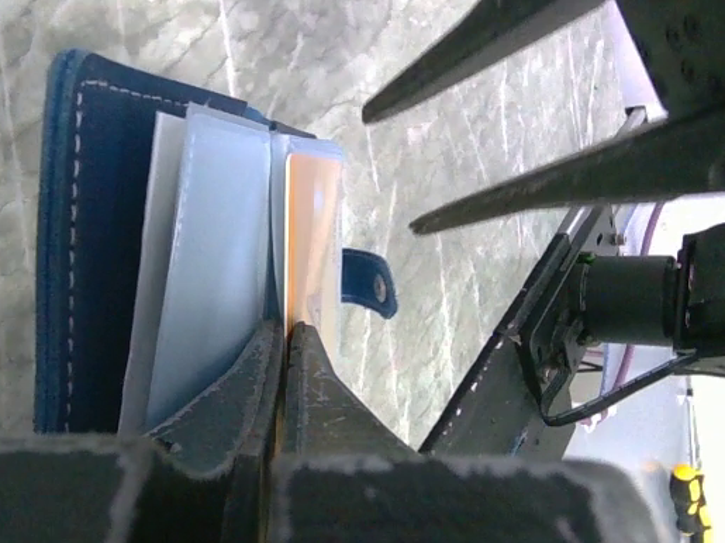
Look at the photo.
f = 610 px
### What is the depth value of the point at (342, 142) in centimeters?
25.1 cm.

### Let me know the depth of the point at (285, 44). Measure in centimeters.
22.4 cm.

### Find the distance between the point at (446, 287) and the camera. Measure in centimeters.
31.9 cm.

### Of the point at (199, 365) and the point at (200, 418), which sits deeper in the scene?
The point at (199, 365).

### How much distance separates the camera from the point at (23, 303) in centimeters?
14.8 cm.

